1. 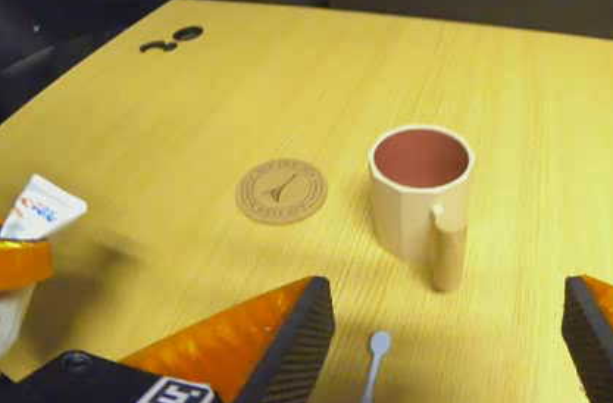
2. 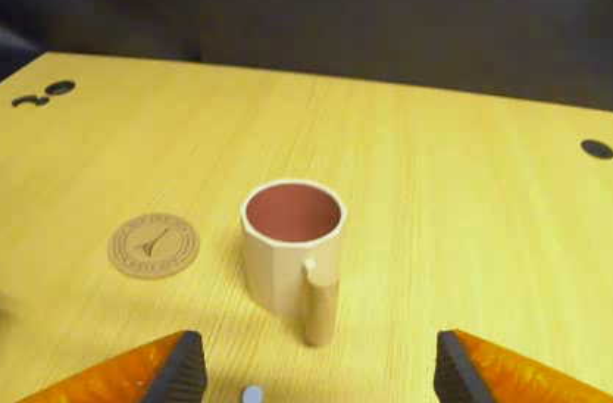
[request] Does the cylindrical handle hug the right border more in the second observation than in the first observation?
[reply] no
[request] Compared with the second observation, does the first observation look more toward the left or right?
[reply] left
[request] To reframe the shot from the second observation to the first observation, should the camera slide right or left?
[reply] left
